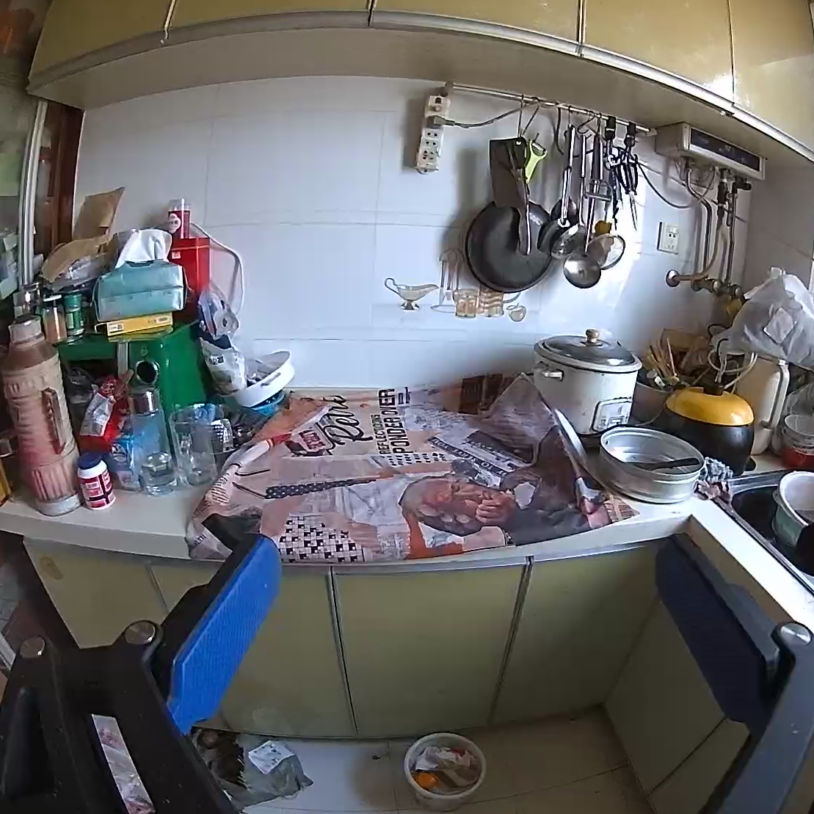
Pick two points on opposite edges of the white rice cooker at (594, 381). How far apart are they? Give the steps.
Physical span ≈ 22.2 cm
Opposite edges: (540, 393), (636, 373)
Span in the image = √((636 − 540)² + (393 − 373)²) = 98 px
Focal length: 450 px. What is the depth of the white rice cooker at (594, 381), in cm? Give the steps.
Depth = focal length × physical span / span in the image = 450 × 22.2 / 98 = 101.9 cm
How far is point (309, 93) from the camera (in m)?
0.839
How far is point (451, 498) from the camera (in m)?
0.786
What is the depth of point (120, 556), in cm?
57.8
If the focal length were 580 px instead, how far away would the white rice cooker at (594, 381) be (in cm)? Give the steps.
Depth = focal length × physical span / span in the image = 580 × 22.2 / 98 = 131.4 cm
